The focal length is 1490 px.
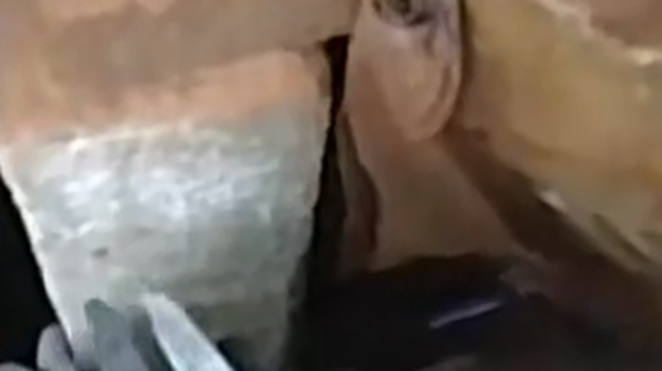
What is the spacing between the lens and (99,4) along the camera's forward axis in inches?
19.61

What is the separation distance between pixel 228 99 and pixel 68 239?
0.392 ft

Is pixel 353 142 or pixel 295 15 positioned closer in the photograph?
pixel 295 15

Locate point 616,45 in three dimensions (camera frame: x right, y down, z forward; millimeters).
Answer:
(95, -47, 501)

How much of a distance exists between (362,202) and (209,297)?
0.10 metres

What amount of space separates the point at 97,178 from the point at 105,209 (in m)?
0.03

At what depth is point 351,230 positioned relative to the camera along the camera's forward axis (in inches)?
25.75

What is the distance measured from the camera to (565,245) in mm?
643

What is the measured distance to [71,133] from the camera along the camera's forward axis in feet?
1.76

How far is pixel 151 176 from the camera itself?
57.4 cm

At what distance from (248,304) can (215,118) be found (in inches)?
7.44

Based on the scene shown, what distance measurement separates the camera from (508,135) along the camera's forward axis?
57.0 centimetres

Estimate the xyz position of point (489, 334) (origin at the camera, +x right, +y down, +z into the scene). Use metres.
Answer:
(0.105, 0.098, 0.984)

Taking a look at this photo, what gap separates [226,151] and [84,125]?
60 mm

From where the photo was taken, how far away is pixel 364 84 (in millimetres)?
538

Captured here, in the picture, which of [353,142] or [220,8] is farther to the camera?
[353,142]

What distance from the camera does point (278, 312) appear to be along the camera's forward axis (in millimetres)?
729

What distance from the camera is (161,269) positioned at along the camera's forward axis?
65.5 cm

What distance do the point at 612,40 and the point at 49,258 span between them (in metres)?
0.27

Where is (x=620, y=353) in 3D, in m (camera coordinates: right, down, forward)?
(0.188, 0.109, 0.972)
